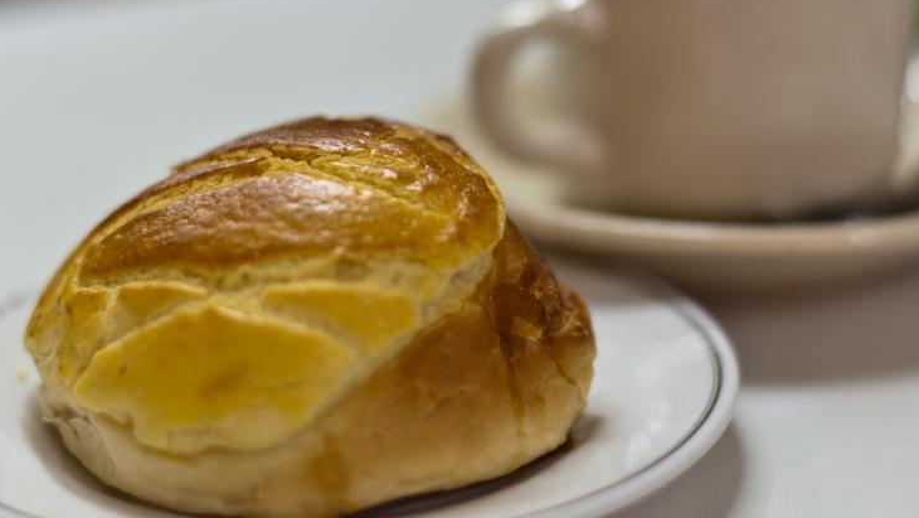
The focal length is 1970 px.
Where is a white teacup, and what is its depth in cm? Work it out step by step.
Pixel: (719, 53)
Edges: (475, 81), (912, 30)
Size in the image = √((912 − 475)² + (81 − 30)²) = 440 px
Real size ≈ 10.8 cm
Distance from the camera = focal length × real size ÷ size in the image = 1970 × 10.8 ÷ 440 = 48.4 cm
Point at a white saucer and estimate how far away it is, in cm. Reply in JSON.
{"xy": [797, 250], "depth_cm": 43.4}
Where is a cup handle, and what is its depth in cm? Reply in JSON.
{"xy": [499, 64], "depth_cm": 48.4}
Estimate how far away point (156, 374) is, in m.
0.36
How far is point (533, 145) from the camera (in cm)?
49.1
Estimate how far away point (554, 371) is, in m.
0.38
